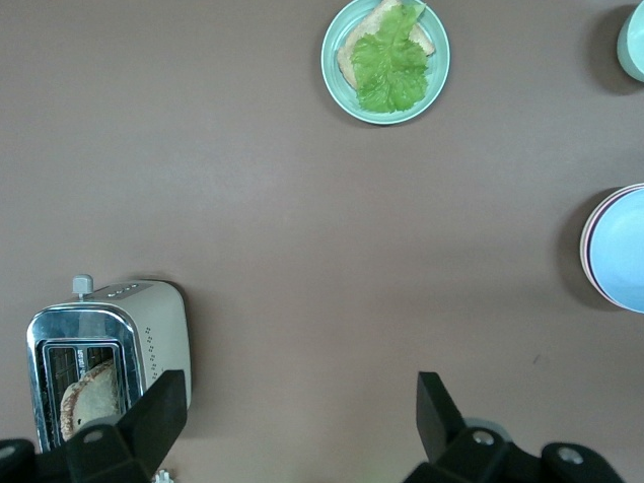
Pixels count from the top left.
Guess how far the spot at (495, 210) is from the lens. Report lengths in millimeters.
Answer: ~649 mm
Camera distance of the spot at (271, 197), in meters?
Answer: ~0.660 m
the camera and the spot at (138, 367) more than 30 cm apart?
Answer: yes
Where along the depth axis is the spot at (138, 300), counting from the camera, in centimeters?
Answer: ~57.2 cm
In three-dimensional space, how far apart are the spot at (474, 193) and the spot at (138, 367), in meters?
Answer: ~0.570 m
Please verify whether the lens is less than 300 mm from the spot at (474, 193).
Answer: no
